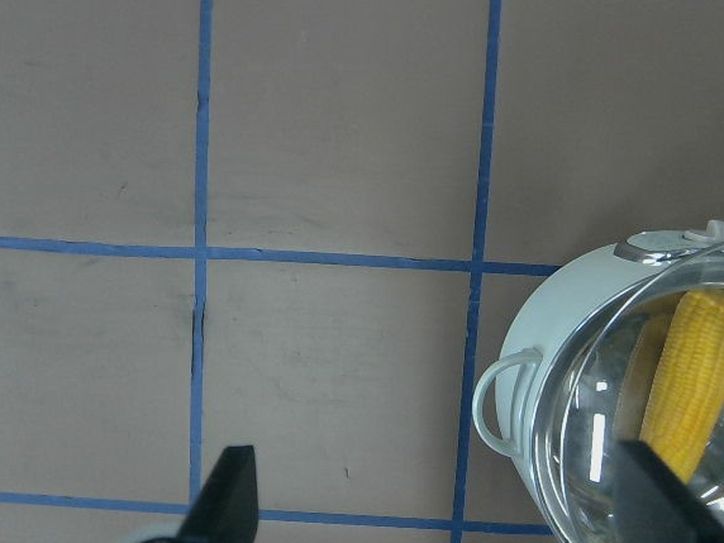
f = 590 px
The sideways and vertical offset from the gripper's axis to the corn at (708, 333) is 0.218 m to the right and 0.032 m down.
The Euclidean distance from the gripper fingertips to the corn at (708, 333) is 0.337 m.
